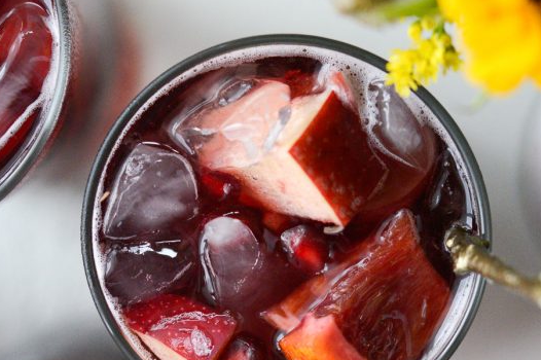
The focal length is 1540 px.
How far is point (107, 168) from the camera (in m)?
0.317
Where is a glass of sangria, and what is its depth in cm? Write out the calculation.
Location: (283, 234)
Edge pixels: (118, 119), (448, 353)
Size in the image = √((448 - 118)² + (353 - 119)²) = 405 px
Physical size ≈ 8.4 cm
Distance = focal length × physical size / size in the image = 1540 × 8.4 / 405 = 31.9 cm
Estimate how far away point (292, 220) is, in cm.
32.2
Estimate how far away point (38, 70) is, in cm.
32.5
